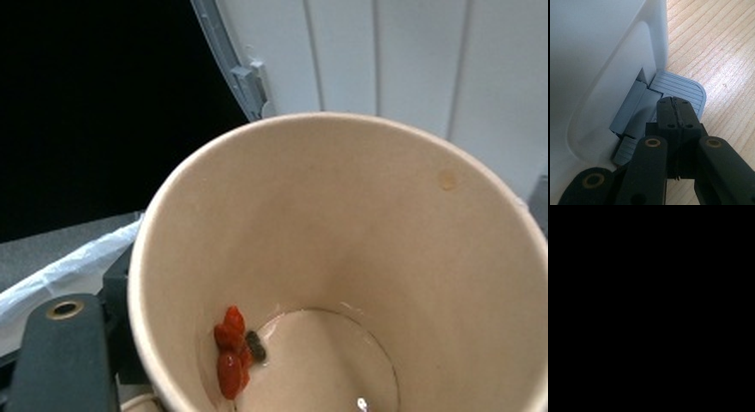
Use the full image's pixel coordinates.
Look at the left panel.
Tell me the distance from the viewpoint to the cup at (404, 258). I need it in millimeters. It's 110 mm away.
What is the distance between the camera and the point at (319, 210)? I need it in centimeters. Around 11.9 cm.
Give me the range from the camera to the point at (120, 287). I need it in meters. Somewhere near 0.073 m.
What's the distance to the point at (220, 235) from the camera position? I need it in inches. Depth: 3.9 in.
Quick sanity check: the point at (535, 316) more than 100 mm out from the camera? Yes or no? No
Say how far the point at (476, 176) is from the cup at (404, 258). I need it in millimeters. I'd say 38 mm.
